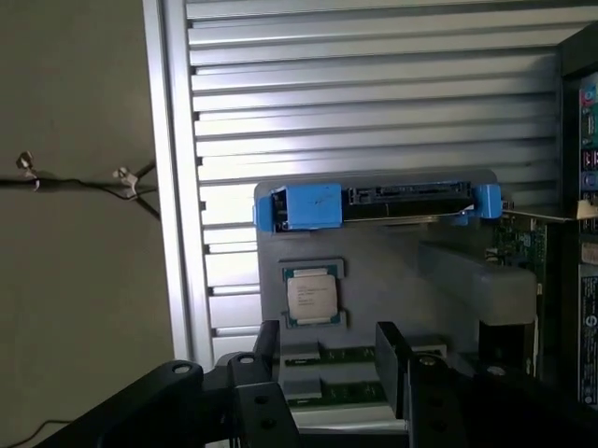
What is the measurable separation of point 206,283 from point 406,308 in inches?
7.15

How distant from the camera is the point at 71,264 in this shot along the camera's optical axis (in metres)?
1.133

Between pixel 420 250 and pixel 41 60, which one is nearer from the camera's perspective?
pixel 420 250

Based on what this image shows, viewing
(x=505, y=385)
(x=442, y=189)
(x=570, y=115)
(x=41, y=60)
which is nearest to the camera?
(x=505, y=385)

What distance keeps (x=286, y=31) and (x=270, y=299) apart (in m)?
0.232

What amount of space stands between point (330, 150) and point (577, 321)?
0.863ft

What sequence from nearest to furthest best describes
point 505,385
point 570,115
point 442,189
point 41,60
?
point 505,385 < point 442,189 < point 570,115 < point 41,60

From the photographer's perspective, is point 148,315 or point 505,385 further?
point 148,315

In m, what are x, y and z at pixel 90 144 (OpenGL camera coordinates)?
(-0.634, 0.256, -1.109)

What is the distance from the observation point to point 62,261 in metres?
1.134

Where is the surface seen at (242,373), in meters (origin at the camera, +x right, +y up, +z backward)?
(-0.015, -0.038, -0.095)

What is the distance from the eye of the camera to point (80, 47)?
108.8 centimetres

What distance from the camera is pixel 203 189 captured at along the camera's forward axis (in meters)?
0.326

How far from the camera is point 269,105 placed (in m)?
0.320

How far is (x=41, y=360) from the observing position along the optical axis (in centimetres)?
116.3

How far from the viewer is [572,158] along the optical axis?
0.304 meters

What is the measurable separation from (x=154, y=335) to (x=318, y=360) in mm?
986

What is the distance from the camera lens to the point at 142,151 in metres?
1.108

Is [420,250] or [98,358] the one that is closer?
[420,250]

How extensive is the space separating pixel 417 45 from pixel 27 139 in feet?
4.045

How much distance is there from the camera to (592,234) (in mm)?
297

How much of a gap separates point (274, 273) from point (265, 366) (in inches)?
8.67

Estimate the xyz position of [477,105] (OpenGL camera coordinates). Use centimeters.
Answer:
(15.8, 10.8, -32.0)
